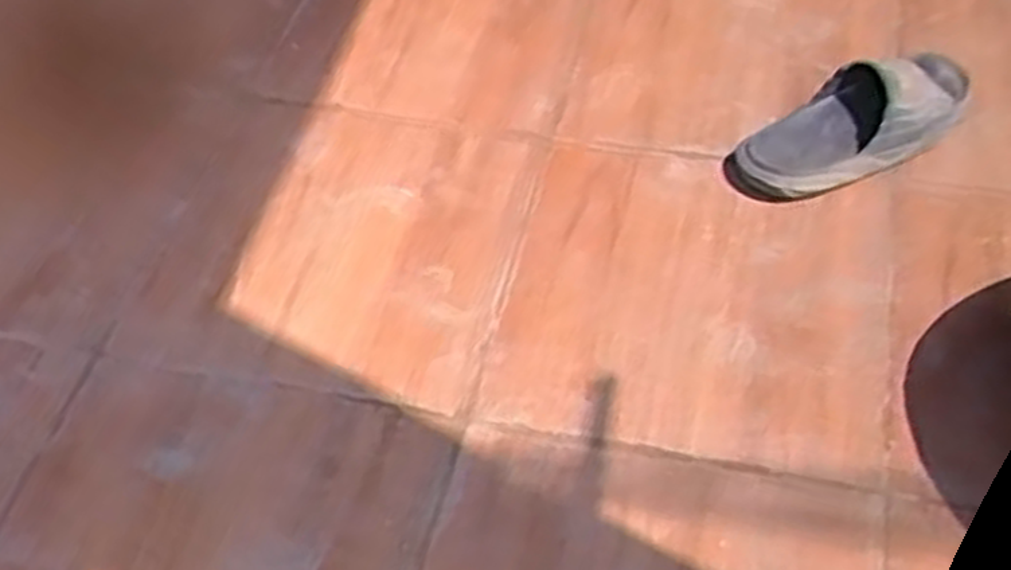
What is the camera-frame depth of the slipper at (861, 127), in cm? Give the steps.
Edge pixels: (732, 186), (964, 70)
True span parallel to the image plane: about 29.1 cm
Span in the image = sqrt((964 - 732)^2 + (186 - 70)^2) = 259 px
Focal length: about 1080 px
Distance = focal length * true span / span in the image = 1080 * 29.1 / 259 = 121.3 cm
